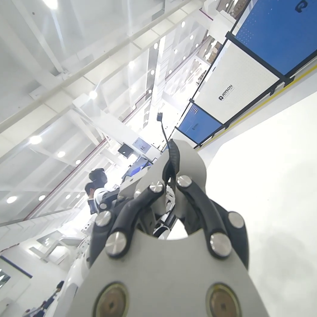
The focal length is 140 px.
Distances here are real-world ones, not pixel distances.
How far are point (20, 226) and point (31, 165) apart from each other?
2.813m

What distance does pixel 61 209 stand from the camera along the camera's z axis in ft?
26.454

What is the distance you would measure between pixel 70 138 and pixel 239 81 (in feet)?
22.749

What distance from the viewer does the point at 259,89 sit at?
78.23 inches

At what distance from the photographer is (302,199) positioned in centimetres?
18.8

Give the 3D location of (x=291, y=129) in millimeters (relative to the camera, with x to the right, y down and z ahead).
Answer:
(325, -71, 288)

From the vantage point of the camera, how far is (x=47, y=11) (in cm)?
365.5

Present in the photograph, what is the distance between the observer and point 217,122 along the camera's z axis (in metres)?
3.023

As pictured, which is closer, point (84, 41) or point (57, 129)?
point (84, 41)

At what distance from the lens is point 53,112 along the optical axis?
4893 mm

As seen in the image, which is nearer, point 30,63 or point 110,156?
point 30,63

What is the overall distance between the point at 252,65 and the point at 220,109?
0.975 m

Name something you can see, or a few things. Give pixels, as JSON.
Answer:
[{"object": "zip tie", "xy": [163, 128]}]

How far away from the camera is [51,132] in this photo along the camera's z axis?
223.22 inches

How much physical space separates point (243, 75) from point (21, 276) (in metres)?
9.417

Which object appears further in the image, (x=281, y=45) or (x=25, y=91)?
(x=25, y=91)

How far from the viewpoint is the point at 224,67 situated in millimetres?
2033

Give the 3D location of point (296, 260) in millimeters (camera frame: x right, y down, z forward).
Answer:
(176, 130, 158)
